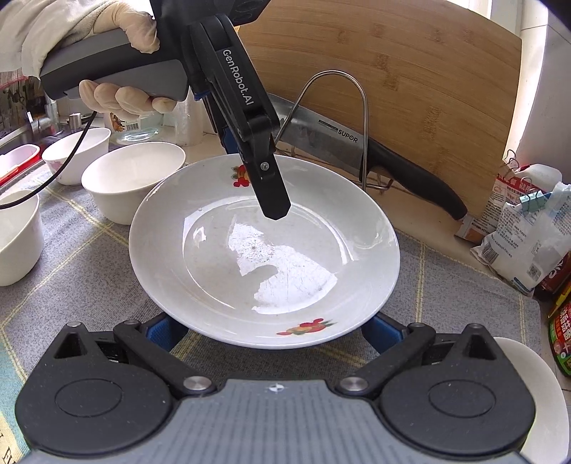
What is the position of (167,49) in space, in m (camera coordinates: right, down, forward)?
(-0.073, -0.131, 0.132)

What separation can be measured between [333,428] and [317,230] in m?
0.162

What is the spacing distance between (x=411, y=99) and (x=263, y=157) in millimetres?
209

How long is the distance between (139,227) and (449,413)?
0.529ft

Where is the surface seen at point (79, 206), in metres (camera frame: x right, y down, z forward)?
(-0.235, -0.046, 0.250)

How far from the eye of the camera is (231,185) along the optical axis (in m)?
0.210

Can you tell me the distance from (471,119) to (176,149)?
0.328 metres

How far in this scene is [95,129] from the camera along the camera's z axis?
314 mm

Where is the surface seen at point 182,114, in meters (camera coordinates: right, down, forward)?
(-0.151, -0.209, 0.370)

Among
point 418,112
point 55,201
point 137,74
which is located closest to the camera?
point 137,74

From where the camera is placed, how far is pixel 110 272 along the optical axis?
0.197 metres

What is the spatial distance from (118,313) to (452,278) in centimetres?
31.4

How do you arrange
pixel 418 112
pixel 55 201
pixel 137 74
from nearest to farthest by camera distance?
pixel 137 74 → pixel 418 112 → pixel 55 201

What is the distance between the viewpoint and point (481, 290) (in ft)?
0.734

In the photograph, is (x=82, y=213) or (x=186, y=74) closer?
(x=186, y=74)

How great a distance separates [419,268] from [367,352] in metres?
0.118

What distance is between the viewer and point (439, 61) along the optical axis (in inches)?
7.82

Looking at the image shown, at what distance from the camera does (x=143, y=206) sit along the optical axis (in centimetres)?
15.0

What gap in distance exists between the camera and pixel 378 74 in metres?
0.233

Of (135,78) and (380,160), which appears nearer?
(135,78)

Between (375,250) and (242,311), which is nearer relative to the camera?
(242,311)

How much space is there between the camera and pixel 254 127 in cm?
11.7

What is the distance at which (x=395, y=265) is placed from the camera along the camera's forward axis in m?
0.140
